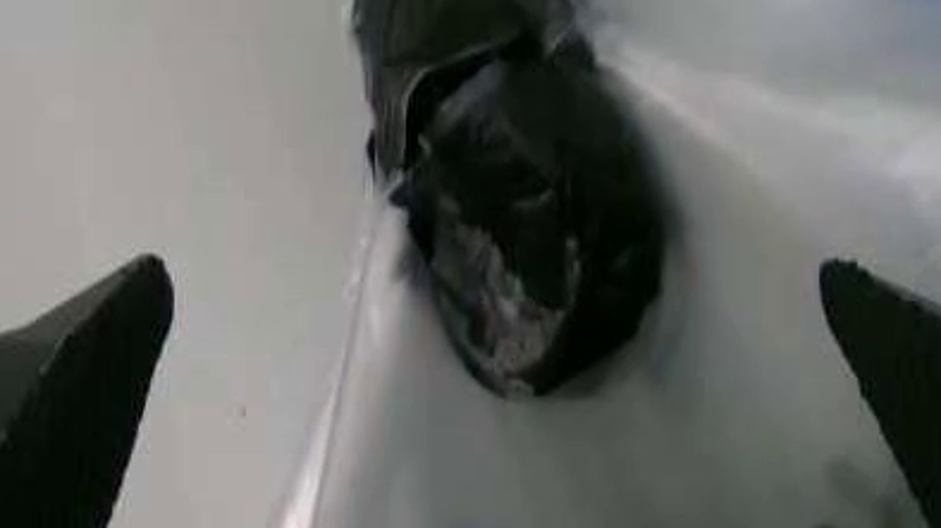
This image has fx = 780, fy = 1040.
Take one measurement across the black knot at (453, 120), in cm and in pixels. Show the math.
True span ~ 6.5 cm
Opposite edges: (369, 149), (597, 72)
Span in the image = sqrt((597 - 369)**2 + (149 - 72)**2) = 241 px
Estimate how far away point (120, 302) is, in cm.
10.6
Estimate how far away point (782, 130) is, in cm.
16.9
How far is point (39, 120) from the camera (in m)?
0.296
